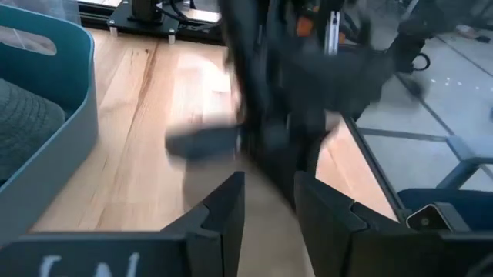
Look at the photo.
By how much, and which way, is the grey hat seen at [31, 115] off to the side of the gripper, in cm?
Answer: 19.3 cm to the left
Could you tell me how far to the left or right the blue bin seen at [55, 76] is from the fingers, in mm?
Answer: 222 mm to the left
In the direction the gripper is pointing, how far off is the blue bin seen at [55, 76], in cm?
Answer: 18.1 cm
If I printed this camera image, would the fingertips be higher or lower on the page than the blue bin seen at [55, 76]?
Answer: lower
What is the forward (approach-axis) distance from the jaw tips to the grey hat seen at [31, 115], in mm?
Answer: 105 mm
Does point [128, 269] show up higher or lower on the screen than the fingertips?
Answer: lower
